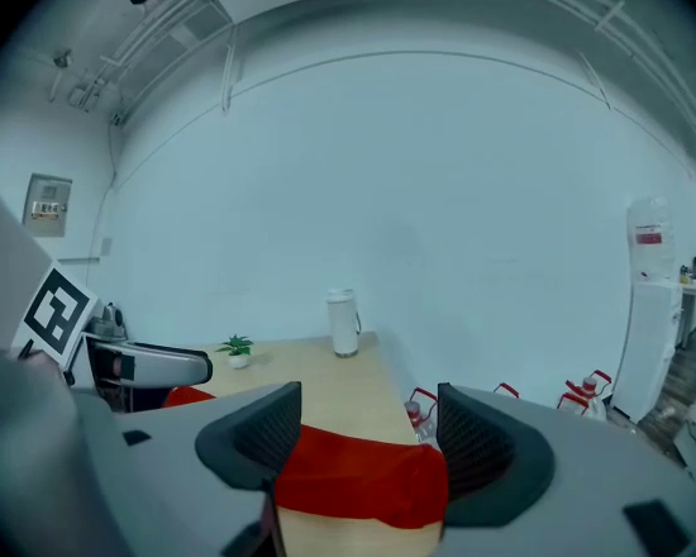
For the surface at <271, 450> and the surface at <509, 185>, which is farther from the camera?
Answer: The surface at <509, 185>
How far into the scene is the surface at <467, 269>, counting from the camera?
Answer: ~25.3 in
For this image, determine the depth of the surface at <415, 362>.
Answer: ~27.1 in
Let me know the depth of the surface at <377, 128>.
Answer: ~26.9 in
